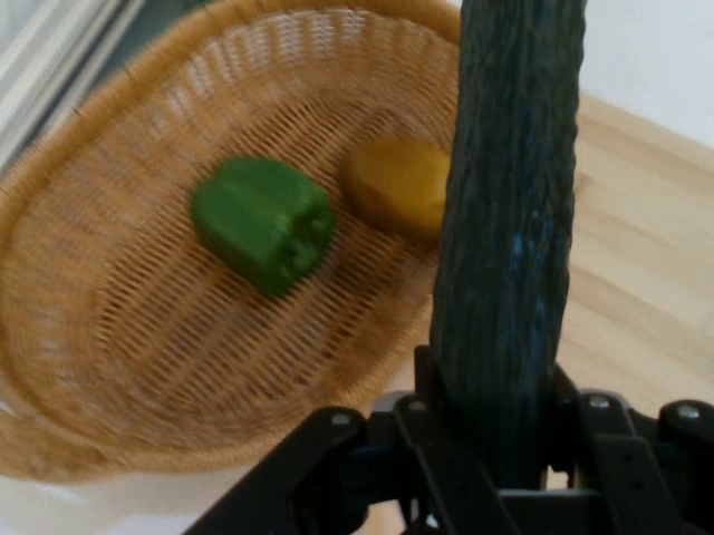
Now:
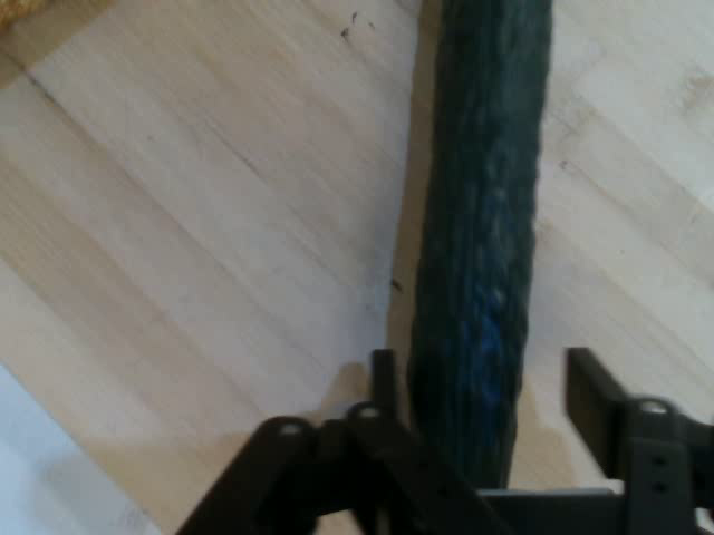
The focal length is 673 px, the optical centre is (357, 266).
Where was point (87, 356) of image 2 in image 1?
out of view
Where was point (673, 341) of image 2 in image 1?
out of view
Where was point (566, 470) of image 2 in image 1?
out of view
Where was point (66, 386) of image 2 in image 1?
out of view
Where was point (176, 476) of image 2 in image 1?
out of view
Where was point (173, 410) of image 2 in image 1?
out of view
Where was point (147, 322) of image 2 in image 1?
out of view
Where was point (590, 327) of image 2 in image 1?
out of view
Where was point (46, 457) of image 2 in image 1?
out of view
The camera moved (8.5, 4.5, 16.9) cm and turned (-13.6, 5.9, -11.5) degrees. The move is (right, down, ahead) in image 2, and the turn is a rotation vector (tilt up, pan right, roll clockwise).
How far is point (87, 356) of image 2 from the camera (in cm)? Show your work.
Match in image 1: out of view, so can't triangulate
Estimated depth ≈ 21.8 cm
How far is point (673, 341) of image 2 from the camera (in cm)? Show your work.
Match in image 1: out of view, so can't triangulate
Estimated depth ≈ 23.4 cm
